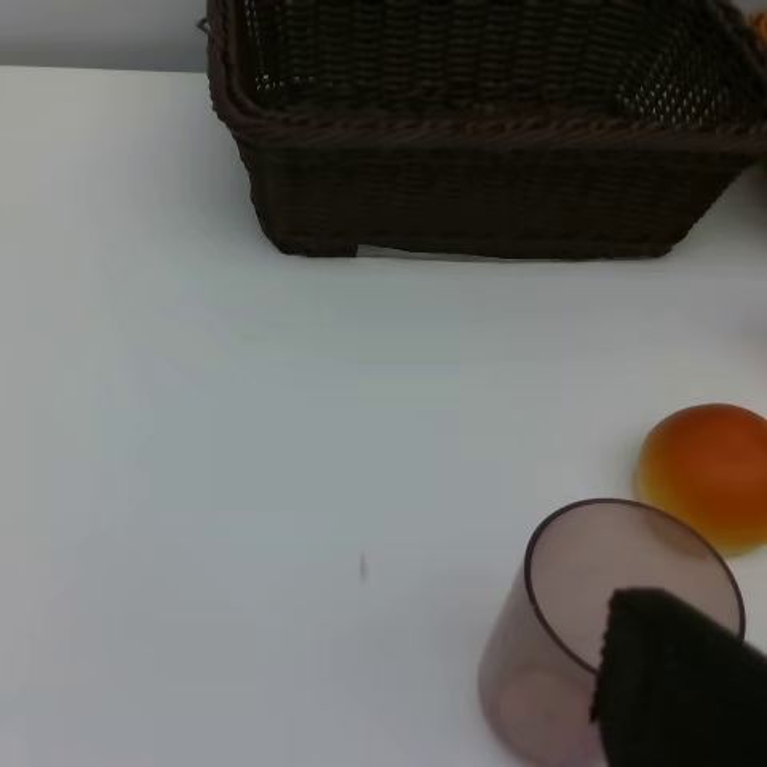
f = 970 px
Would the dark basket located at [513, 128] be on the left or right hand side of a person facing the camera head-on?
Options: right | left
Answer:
left
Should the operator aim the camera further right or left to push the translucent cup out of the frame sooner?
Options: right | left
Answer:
left
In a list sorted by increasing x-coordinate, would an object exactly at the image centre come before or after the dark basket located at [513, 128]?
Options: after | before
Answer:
before
